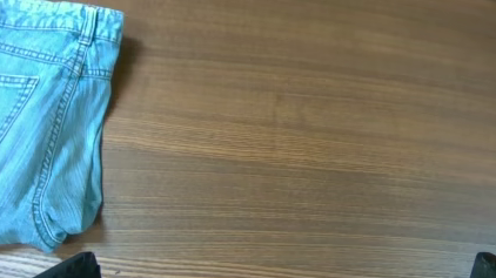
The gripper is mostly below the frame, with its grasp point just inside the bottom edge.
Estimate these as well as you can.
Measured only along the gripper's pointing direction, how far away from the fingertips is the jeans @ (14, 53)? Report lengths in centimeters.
33.3 cm
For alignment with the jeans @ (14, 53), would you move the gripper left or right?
left
